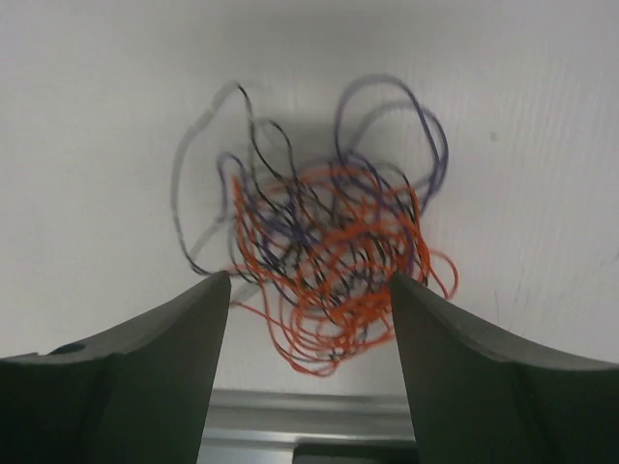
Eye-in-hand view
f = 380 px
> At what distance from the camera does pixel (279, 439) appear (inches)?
11.4 in
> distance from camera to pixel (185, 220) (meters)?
0.236 m
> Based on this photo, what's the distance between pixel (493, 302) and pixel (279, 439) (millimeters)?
189 mm
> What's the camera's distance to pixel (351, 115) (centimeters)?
20.7 cm
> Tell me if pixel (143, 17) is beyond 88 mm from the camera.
yes
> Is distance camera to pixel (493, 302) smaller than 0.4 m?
yes
